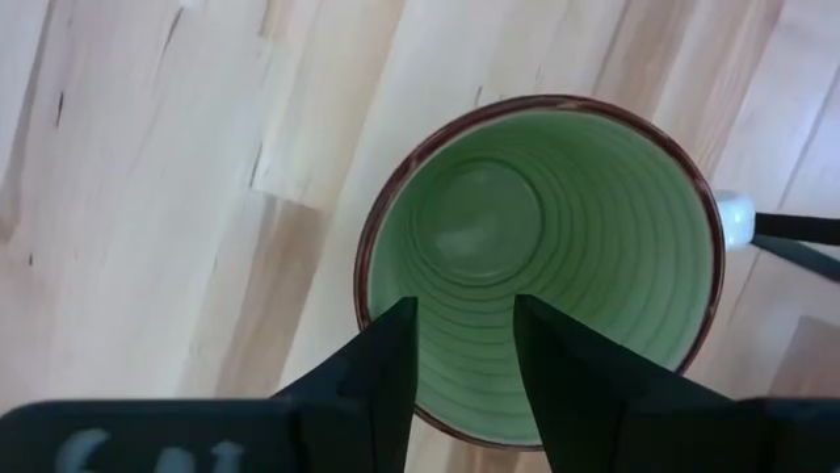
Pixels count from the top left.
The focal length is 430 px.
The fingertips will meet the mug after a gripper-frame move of 4.3 cm right, 0.9 cm up and 8.0 cm forward.
